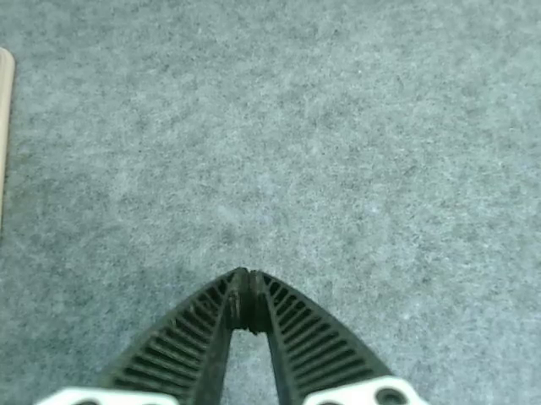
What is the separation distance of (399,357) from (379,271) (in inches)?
1.42

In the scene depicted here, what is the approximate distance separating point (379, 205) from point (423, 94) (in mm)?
71

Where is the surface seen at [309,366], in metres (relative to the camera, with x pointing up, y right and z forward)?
(-0.037, 0.007, 0.085)

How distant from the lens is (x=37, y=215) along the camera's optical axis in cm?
18.7

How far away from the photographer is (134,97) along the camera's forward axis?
0.693 feet

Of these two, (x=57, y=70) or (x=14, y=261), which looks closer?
(x=14, y=261)

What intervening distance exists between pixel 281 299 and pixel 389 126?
12.3cm

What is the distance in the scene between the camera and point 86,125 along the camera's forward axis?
205mm

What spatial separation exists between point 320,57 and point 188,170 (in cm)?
10.0

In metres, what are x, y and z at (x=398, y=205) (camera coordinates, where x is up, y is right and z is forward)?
(-0.001, 0.059, 0.183)

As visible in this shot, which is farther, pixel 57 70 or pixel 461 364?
pixel 57 70

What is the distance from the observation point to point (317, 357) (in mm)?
87

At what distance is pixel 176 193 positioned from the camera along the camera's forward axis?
0.619ft

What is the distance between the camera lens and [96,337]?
6.43 inches

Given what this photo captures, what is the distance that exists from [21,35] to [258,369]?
0.246 m

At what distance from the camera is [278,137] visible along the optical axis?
7.83 inches

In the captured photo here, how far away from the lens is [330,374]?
0.083m

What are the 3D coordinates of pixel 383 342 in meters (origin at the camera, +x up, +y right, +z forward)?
(-0.058, 0.045, 0.160)

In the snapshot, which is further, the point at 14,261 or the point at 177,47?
the point at 177,47

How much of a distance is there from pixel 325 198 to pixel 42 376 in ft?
0.476

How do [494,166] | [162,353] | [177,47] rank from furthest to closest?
[177,47] > [494,166] > [162,353]

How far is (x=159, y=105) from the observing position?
0.683 feet

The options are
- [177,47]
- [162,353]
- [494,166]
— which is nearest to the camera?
[162,353]
